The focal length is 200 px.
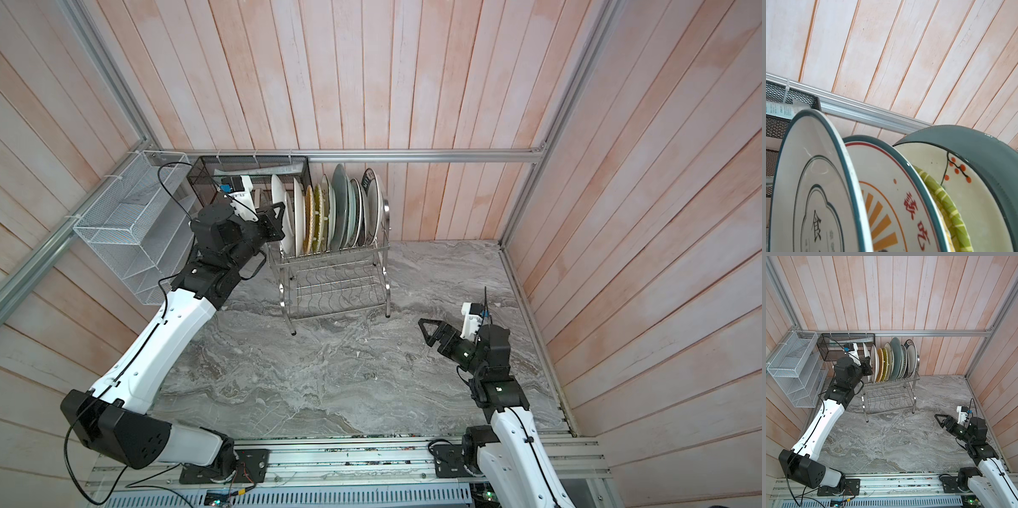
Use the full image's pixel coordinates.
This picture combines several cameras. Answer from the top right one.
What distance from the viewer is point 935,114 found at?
1.794 ft

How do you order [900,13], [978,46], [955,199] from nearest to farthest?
[955,199]
[900,13]
[978,46]

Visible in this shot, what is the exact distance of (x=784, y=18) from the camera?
12.79 inches

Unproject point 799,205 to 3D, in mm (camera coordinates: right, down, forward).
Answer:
(-79, 64, 156)

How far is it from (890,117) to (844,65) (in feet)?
0.450

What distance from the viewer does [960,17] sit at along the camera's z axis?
45.0 centimetres

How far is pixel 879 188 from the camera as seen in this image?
5.96 inches

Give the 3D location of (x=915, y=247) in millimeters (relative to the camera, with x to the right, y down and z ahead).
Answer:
(14, 71, 119)

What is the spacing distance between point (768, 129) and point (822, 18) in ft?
0.678

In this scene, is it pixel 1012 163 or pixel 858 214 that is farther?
pixel 1012 163

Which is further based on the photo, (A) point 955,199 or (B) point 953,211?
(A) point 955,199

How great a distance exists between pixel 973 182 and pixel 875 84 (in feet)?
1.039

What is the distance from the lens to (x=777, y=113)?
0.852ft

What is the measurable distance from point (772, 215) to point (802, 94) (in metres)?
0.205

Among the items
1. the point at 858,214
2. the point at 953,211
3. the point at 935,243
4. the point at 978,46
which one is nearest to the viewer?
the point at 858,214

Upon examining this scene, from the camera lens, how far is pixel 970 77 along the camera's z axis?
53.1 cm

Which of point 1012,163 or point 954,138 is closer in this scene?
point 1012,163

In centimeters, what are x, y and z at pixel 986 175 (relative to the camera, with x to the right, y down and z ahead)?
(9.2, 4.7, 20.3)

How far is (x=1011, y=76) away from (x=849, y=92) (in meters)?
0.432

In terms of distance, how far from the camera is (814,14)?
0.340 m

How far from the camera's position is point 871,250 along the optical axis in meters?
0.067

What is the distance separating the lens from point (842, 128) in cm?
45.7

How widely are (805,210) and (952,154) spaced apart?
13.7cm
